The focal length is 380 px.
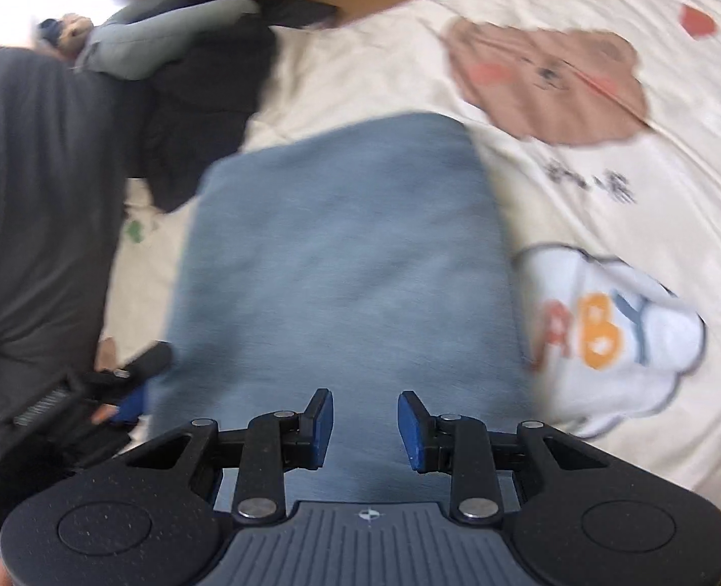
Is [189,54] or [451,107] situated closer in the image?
[451,107]

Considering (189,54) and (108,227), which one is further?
(108,227)

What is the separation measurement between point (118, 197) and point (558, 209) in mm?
575

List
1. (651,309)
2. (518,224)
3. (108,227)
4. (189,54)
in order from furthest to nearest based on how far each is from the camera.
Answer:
(108,227) > (189,54) > (518,224) > (651,309)

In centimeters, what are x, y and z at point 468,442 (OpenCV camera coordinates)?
(2.5, 3.4, 7.9)

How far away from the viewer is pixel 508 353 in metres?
0.194

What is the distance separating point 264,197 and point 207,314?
0.095m

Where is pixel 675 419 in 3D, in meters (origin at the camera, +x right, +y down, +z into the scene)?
(0.195, 0.075, 0.163)

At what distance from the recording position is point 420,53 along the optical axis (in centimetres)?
34.7

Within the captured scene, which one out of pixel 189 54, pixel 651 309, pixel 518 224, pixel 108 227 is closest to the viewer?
pixel 651 309

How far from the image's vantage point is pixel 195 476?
0.064 meters

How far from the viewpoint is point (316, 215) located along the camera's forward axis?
25.4 cm

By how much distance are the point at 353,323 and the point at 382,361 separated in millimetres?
31

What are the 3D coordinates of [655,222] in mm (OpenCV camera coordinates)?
(212, -54, 209)

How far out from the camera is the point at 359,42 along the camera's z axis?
15.69 inches

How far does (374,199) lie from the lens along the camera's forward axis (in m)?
0.241

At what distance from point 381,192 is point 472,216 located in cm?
6.0

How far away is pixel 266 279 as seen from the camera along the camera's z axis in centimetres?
25.7

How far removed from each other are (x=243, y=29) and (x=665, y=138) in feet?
1.572

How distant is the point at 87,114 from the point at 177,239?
10.79 inches

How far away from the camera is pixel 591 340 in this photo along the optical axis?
20.7 cm

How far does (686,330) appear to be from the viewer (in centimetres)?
17.3
